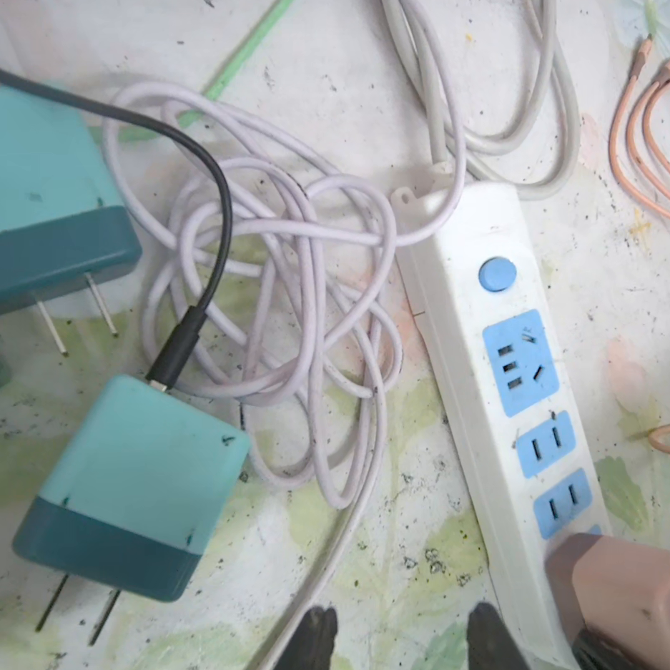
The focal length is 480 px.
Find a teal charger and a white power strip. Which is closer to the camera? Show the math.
Teal charger: pixel (121, 518), depth ≈ 11.8 cm
White power strip: pixel (473, 283), depth ≈ 18.7 cm
Comparison: 11.8 < 18.7
Closer: teal charger
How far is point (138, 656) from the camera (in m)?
0.140
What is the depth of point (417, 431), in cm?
20.0
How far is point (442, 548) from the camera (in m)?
0.199
